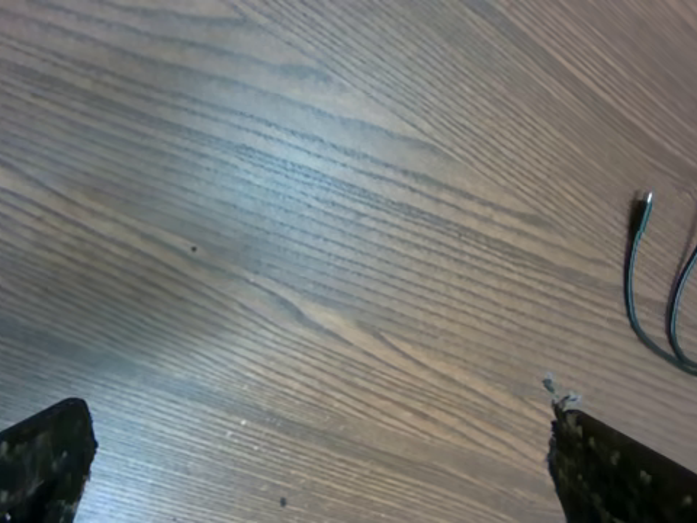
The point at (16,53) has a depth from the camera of 212 millimeters.
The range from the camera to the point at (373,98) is 278 millimeters.
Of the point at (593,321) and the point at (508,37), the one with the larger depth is the point at (593,321).
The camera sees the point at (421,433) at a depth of 331 millimeters.
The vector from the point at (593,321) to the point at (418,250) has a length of 167 millimeters.
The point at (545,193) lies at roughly 334 millimeters from the camera.
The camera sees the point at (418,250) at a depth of 306 millimeters.
